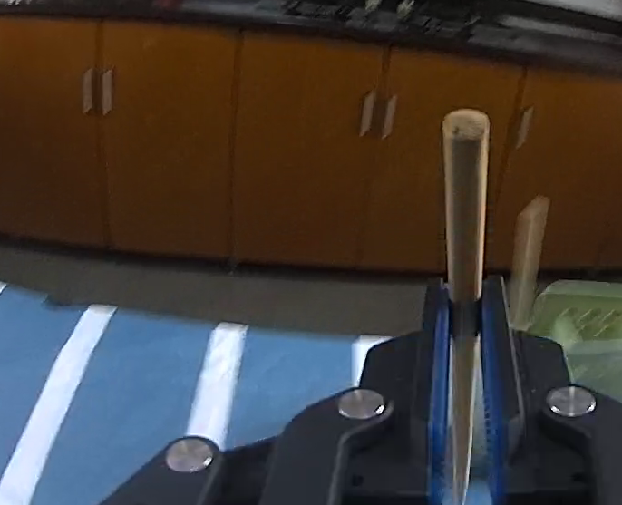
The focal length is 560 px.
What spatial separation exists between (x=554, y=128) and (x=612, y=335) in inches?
48.88

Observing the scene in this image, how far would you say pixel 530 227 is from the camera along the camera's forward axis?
0.750 feet

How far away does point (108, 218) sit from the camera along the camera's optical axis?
1.59 metres

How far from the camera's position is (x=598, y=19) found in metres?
1.77

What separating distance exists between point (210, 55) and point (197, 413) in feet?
3.63

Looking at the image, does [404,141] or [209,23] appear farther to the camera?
[404,141]

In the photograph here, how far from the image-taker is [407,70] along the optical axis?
1.36m

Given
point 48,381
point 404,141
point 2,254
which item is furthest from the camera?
point 2,254

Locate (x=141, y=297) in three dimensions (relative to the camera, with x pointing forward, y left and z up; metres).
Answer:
(1.555, 0.491, -0.140)

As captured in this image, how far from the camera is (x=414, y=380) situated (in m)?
0.09

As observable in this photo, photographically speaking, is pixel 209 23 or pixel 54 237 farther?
pixel 54 237

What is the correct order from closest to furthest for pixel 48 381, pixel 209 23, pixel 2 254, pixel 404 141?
pixel 48 381 → pixel 209 23 → pixel 404 141 → pixel 2 254

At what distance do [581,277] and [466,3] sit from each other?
100.4cm

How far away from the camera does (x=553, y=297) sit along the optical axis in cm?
36.2

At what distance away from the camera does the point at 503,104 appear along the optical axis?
1.41 m

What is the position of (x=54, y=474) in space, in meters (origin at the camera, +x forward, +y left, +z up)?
(0.361, 0.199, -0.167)

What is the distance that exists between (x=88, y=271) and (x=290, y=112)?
793 mm

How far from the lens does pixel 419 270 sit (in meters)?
1.69

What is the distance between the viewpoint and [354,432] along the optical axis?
0.245 feet

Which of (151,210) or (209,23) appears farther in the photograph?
(151,210)

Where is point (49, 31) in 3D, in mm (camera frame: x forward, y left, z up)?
(1298, 738, 534)

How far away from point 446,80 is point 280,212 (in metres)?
0.59
